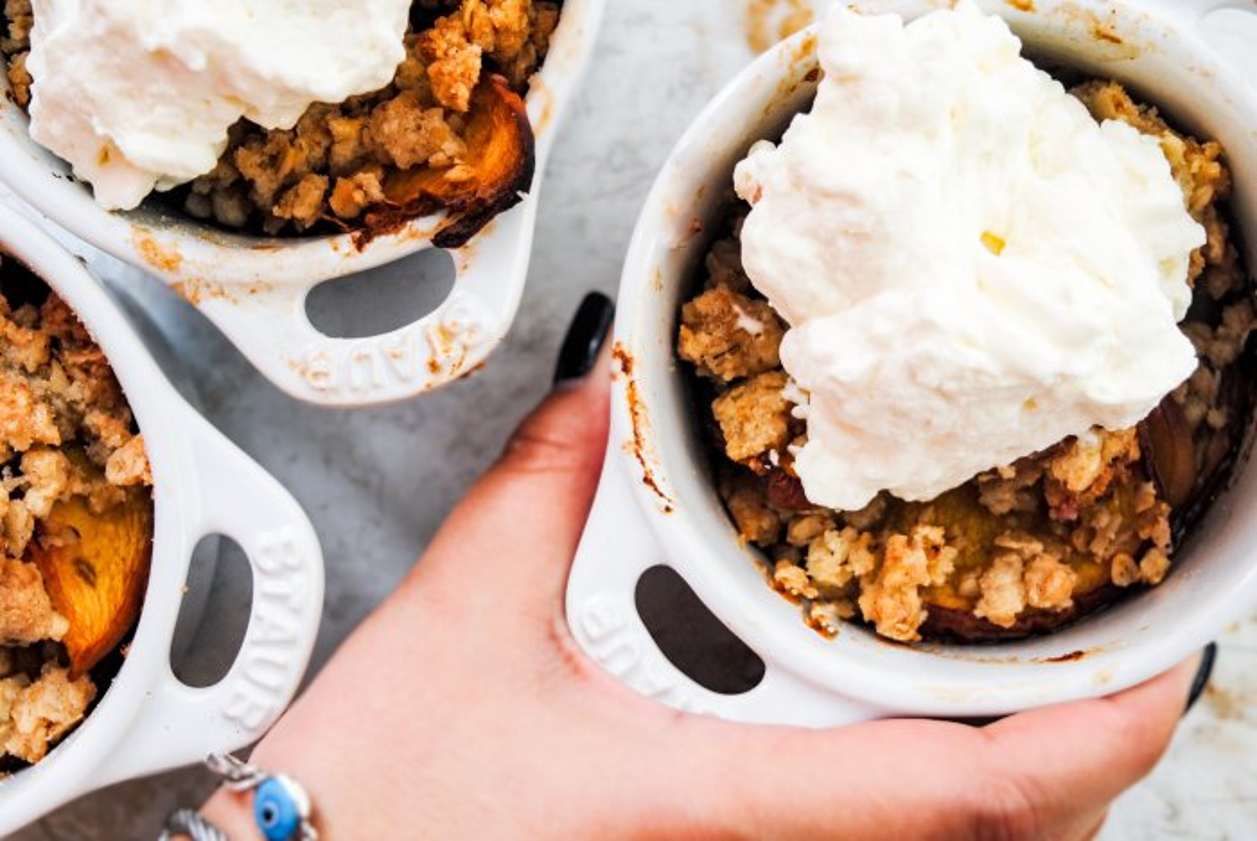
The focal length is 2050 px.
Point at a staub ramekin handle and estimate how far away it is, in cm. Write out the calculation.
Location: (266, 629)
Edges: (202, 759), (270, 478)
Apparent size = √((270 − 202)² + (759 − 478)²) = 289 px
Physical size ≈ 4.3 cm
Depth = focal length × physical size / apparent size = 2050 × 4.3 / 289 = 30.5 cm
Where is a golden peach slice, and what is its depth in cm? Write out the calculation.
Location: (96, 572)
Edges: (83, 672), (130, 489)
Apparent size = √((130 − 83)² + (672 − 489)²) = 189 px
Physical size ≈ 2.9 cm
Depth = focal length × physical size / apparent size = 2050 × 2.9 / 189 = 31.5 cm
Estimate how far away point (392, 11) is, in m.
0.29
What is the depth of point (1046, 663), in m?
0.29
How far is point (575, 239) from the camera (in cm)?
34.9
